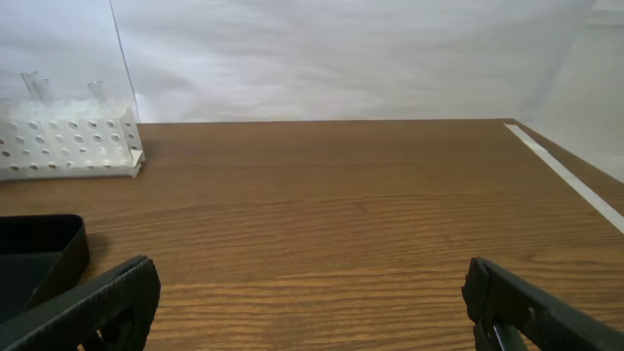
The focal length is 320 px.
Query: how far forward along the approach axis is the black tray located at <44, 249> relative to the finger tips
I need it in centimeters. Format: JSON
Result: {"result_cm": 16.6}
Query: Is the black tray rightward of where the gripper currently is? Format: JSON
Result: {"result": false}
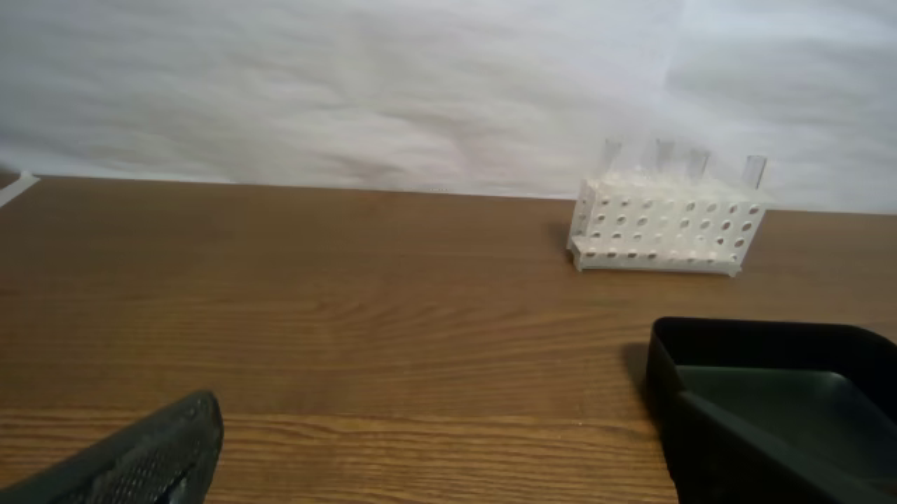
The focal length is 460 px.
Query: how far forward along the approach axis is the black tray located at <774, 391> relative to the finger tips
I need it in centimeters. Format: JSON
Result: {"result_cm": 20.4}
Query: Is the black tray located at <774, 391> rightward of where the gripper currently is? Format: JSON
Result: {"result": true}
